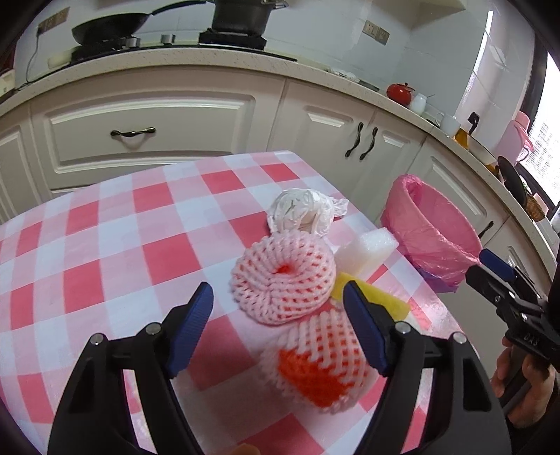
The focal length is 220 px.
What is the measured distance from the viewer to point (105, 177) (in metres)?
0.46

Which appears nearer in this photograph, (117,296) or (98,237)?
(117,296)

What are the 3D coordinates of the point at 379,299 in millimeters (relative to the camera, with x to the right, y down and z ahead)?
(74, 51, 142)

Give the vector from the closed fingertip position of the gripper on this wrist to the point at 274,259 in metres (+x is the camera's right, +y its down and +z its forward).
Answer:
(-0.003, -0.011, 0.042)

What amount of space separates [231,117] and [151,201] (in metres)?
0.32

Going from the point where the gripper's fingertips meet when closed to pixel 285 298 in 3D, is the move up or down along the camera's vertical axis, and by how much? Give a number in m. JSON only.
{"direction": "down", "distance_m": 0.020}

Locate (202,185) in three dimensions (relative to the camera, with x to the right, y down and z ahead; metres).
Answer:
(-0.117, -0.068, 0.310)

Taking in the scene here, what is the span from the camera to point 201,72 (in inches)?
14.12

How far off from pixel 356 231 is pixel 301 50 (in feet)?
3.25

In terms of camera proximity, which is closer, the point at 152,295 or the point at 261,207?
the point at 152,295

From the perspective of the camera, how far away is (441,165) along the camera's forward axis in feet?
1.99

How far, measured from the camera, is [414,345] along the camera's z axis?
0.197 feet

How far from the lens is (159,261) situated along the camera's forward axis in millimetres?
206

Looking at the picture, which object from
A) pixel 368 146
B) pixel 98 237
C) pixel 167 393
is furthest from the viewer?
pixel 368 146

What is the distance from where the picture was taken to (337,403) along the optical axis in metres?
0.11

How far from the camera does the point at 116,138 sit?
398 millimetres

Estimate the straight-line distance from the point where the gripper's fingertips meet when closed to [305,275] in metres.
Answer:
0.04

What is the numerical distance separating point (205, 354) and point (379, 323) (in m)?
0.15

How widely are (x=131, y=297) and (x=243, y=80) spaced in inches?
18.70

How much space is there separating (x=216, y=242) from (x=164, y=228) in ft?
0.23

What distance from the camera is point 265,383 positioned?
15.3 centimetres

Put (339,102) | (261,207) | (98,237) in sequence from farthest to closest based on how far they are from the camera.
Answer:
(339,102) → (261,207) → (98,237)

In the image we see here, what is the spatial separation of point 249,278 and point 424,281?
0.964ft

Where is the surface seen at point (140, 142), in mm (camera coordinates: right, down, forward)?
(-356, -225, 437)

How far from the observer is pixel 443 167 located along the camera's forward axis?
0.60 meters

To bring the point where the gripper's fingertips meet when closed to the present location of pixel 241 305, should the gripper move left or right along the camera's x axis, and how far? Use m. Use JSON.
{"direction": "left", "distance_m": 0.035}

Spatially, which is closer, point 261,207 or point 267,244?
point 267,244
